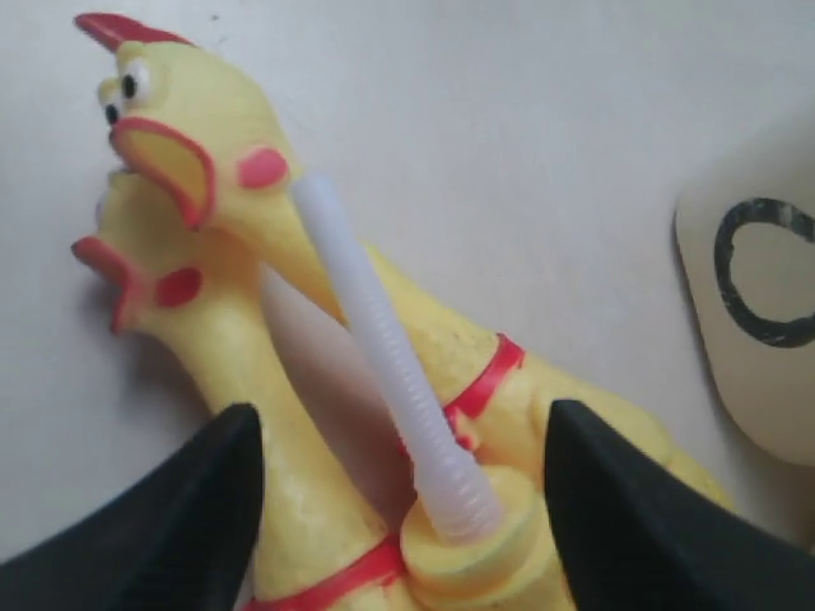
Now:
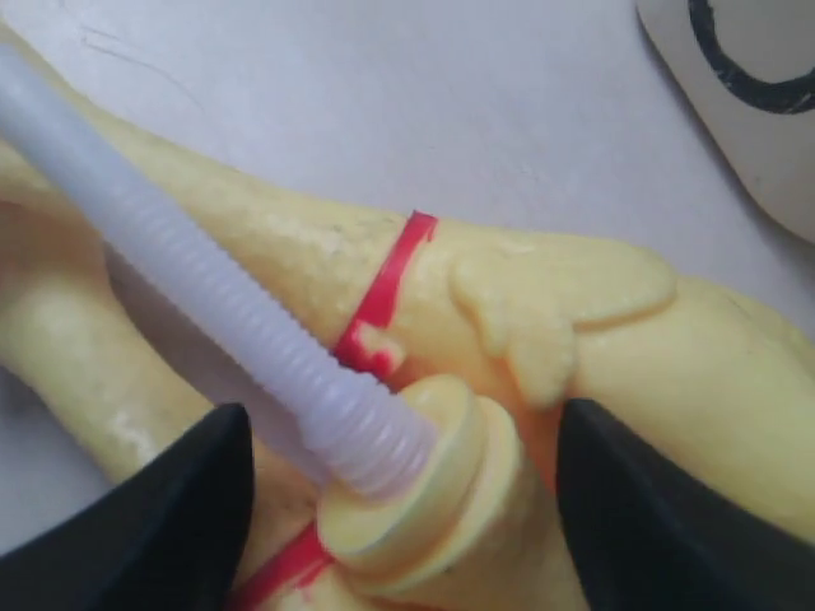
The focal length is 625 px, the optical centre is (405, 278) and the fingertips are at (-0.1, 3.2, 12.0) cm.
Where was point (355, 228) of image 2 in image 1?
[468, 339]
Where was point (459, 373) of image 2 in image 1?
[516, 469]
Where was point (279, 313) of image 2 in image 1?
[429, 395]
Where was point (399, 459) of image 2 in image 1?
[477, 519]
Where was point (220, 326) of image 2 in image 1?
[394, 394]
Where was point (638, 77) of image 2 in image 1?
[661, 272]
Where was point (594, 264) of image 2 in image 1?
[625, 422]
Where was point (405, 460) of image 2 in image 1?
[481, 521]
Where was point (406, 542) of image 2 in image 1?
[475, 578]
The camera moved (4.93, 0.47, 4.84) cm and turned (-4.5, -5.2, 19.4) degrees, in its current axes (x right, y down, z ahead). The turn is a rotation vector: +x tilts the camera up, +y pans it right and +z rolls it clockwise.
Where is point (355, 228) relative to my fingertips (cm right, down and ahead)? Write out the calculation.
In image 1: (468, 339)
Lens distortion: small
Corrected for the turn = (468, 339) rotated by (4.5, 5.2, -19.4) degrees = (533, 257)
Disparity in x = 533 - 355 = 178 px
Pixels from centre = 533 - 405 = 128 px
Depth = (focal length × move right - pixels from centre × move ahead) / disparity = (625 × 4.93 - 128 × 4.84) / 178 = (3081.25 - 619.52) / 178 = 2461.73 / 178 = 13.8 cm
Right of the camera = (x - centre x) × depth / focal length = (355 - 405) × 13.8 / 625 = -1.1 cm
Down from the camera = (y - centre y) × depth / focal length = (228 - 278) × 13.8 / 625 = -1.1 cm
From the fingertips = (right, down, depth) - fingertips = (-1.1, -1.1, 13.8) - (-0.1, 3.2, 12.0) = (-1.0, -4.3, 1.8) cm
If I closed now, would that point be between the fingertips? no
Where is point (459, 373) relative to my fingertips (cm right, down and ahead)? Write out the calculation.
In image 1: (516, 469)
Lens distortion: small
Corrected for the turn = (516, 469) rotated by (4.5, 5.2, -19.4) degrees = (622, 364)
Disparity in x = 622 - 459 = 163 px
Pixels from centre = 622 - 405 = 217 px
Depth = (focal length × move right - pixels from centre × move ahead) / disparity = (625 × 4.93 - 217 × 4.84) / 163 = (3081.25 - 1050.28) / 163 = 2030.97 / 163 = 12.5 cm
Right of the camera = (x - centre x) × depth / focal length = (459 - 405) × 12.5 / 625 = 1.1 cm
Down from the camera = (y - centre y) × depth / focal length = (373 - 278) × 12.5 / 625 = 1.9 cm
From the fingertips = (right, down, depth) - fingertips = (1.1, 1.9, 12.5) - (-0.1, 3.2, 12.0) = (1.2, -1.3, 0.5) cm
If I closed now, would that point be between the fingertips? maybe
